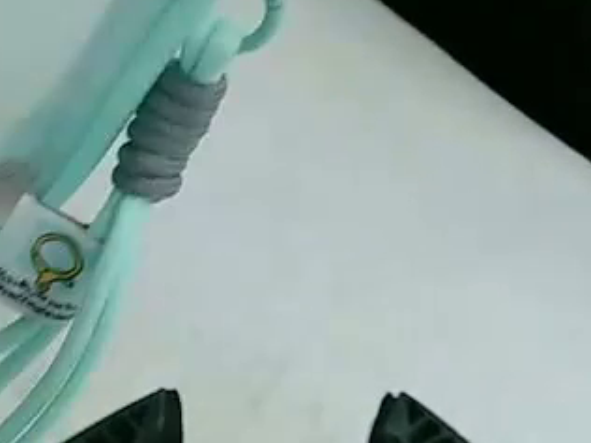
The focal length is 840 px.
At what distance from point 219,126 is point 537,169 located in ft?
0.62

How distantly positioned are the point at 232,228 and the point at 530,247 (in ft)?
0.56

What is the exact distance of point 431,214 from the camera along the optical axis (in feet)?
1.56

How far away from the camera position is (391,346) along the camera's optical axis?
42.8cm

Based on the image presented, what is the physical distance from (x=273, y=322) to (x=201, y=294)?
0.127ft

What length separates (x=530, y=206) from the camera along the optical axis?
0.50 meters

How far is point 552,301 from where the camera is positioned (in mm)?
469

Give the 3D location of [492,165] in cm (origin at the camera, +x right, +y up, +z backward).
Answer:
(11.4, 3.2, -50.4)

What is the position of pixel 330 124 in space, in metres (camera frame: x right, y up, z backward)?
(0.019, 0.055, -0.486)

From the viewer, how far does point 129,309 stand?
396mm

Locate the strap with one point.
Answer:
(51, 337)

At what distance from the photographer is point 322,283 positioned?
434 mm

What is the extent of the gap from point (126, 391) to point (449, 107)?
262 millimetres

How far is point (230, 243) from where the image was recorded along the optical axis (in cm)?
43.0

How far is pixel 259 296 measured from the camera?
420 millimetres

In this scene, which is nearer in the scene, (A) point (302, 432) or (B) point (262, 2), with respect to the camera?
(A) point (302, 432)
